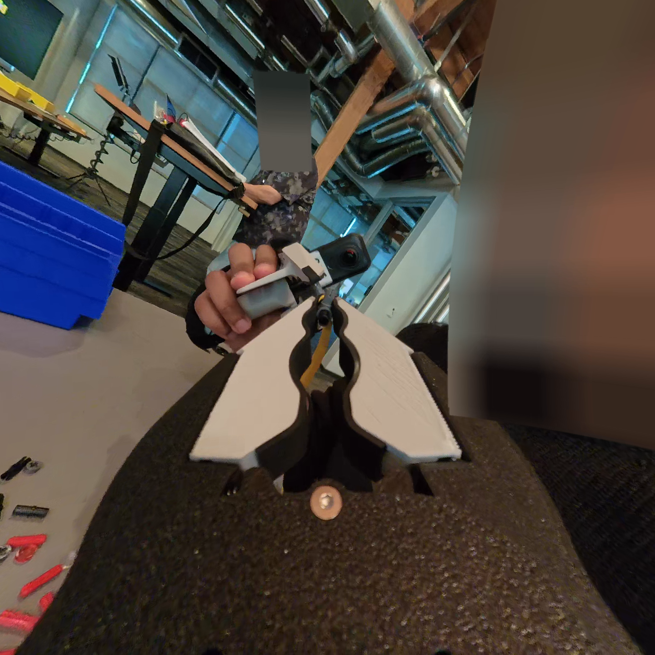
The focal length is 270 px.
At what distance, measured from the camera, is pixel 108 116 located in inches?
194.17

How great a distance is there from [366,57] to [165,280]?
3.055 metres

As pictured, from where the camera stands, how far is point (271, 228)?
1768 millimetres

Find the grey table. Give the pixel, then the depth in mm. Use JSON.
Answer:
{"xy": [88, 372], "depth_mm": 286}

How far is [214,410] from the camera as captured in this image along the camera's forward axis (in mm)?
74

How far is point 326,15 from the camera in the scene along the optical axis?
2105 mm

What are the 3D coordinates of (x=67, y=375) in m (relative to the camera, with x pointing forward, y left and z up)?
(0.268, 0.254, -0.047)

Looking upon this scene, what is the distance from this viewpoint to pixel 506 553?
1.79 inches

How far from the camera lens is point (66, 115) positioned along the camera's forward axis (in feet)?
15.708

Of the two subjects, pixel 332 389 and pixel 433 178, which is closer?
pixel 332 389

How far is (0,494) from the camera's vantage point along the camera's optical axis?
0.535 ft

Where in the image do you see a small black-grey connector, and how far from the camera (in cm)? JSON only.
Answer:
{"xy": [323, 315], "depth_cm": 13.1}

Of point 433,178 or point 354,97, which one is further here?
point 433,178

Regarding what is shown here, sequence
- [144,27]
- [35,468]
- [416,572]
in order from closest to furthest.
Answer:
[416,572] < [35,468] < [144,27]

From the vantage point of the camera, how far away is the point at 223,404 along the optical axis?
2.99 inches

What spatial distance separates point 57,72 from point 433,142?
20.300 ft

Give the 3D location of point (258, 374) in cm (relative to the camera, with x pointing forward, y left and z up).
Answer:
(8.7, 2.2, -1.5)

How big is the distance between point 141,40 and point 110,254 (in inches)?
291.67

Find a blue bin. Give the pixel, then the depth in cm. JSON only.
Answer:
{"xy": [53, 255], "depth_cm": 27.5}

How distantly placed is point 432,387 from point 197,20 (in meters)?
5.683

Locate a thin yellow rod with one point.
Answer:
[315,356]
